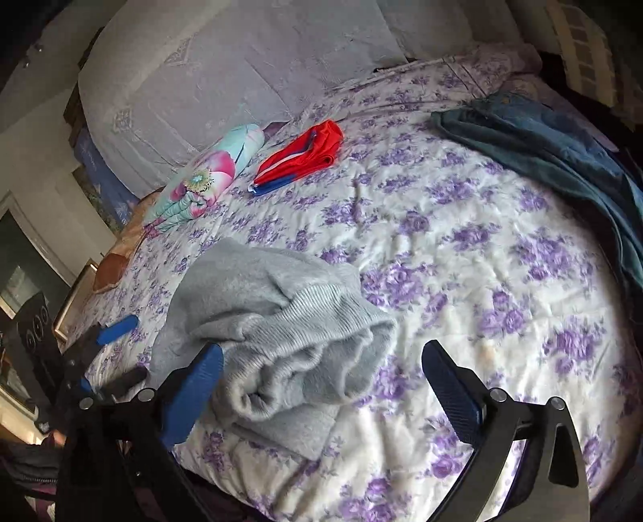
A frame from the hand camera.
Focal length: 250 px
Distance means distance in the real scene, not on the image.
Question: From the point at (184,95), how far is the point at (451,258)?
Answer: About 108.5 cm

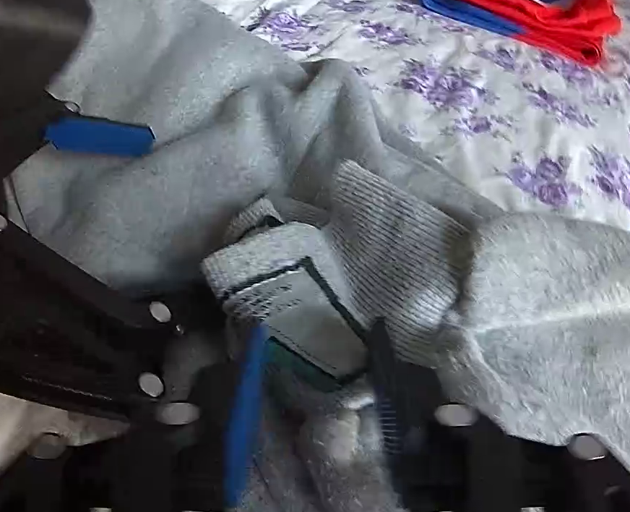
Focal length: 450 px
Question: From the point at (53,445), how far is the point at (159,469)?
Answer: About 2.4 cm

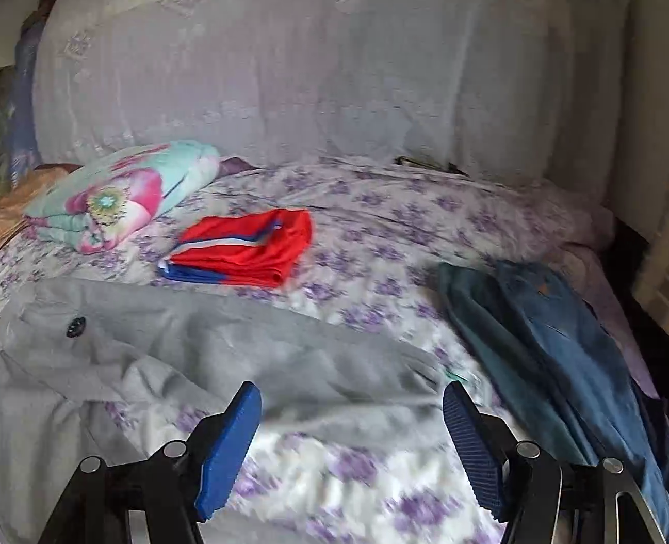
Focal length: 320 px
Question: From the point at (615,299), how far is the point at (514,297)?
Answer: About 27.5 cm

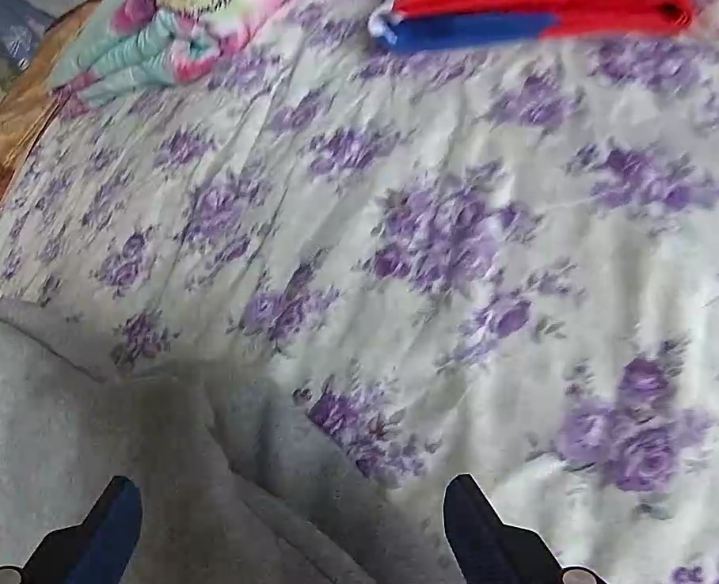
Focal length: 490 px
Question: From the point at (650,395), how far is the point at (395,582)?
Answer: About 10.0 cm

